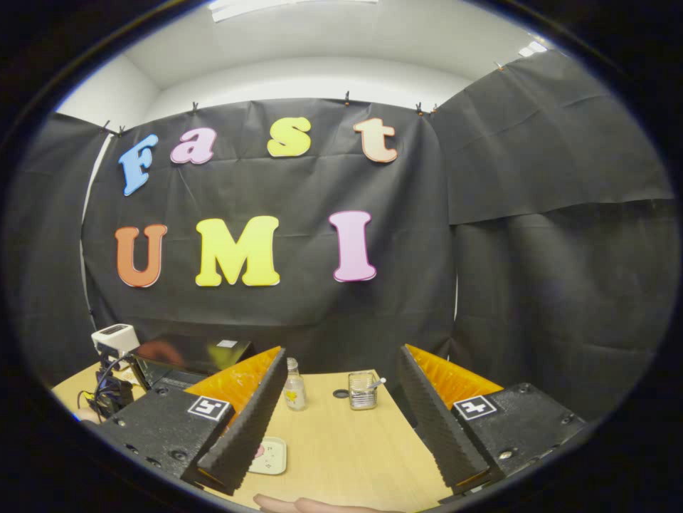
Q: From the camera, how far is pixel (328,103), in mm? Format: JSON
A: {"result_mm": 912}
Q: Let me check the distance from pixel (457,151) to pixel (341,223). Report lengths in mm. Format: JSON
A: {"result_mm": 662}
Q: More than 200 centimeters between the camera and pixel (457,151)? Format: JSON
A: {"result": false}
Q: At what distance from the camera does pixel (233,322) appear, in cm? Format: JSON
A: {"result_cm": 78.6}
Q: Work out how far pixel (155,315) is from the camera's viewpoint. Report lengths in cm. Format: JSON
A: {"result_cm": 69.3}
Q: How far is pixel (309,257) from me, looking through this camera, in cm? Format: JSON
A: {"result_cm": 85.4}
